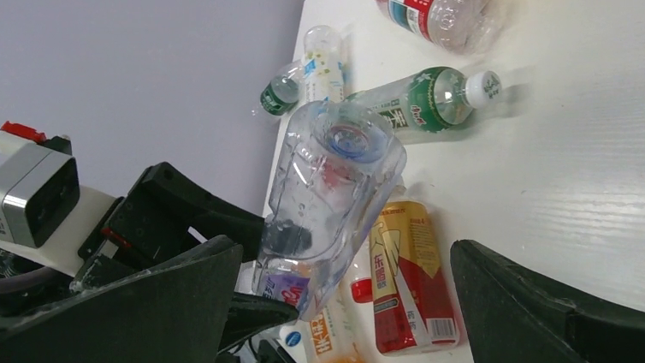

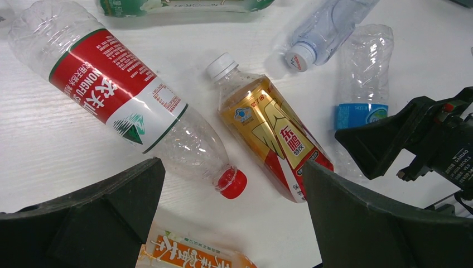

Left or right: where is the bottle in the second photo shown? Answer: left
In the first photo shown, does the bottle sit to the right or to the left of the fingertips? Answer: right
